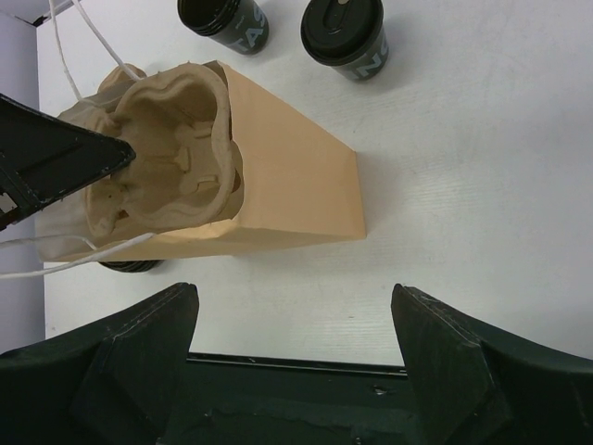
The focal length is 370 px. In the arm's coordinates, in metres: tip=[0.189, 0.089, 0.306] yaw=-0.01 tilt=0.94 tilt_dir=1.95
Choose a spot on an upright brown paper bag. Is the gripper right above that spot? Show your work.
Upright brown paper bag: at (296, 177)
Where the gripper would land: (411, 231)
Gap right in the picture: about -0.065 m
Gap up in the picture: about 0.050 m
Picture right, in the arm's axes = (cos(yaw), sin(yaw)) = (cos(-0.01), sin(-0.01)) = (1.000, -0.010)
Picture up, in the arm's axes = (-sin(yaw), cos(yaw)) = (0.010, 1.000)
Move = gap right * picture right + gap up * picture up = -0.065 * (1.000, -0.010) + 0.050 * (0.010, 1.000) = (-0.065, 0.051) m
Goal = tip + move = (0.189, 0.089) + (-0.065, 0.051) = (0.124, 0.140) m
Distance to move = sqrt((-0.065)^2 + 0.051^2) = 0.083 m
Lined up (within 0.02 m)? 0.083 >= 0.02, so no
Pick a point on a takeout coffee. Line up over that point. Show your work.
Takeout coffee: at (343, 38)
Where the gripper would land: (411, 231)
Gap right in the picture: about -0.054 m
Gap up in the picture: about 0.196 m
Picture right, in the arm's axes = (cos(yaw), sin(yaw)) = (cos(-0.01), sin(-0.01)) = (1.000, -0.010)
Picture up, in the arm's axes = (-sin(yaw), cos(yaw)) = (0.010, 1.000)
Move = gap right * picture right + gap up * picture up = -0.054 * (1.000, -0.010) + 0.196 * (0.010, 1.000) = (-0.052, 0.197) m
Goal = tip + move = (0.189, 0.089) + (-0.052, 0.197) = (0.137, 0.286) m
Distance to move = sqrt((-0.052)^2 + 0.197^2) = 0.204 m
Lined up before the move (within 0.02 m)? 0.204 >= 0.02, so no
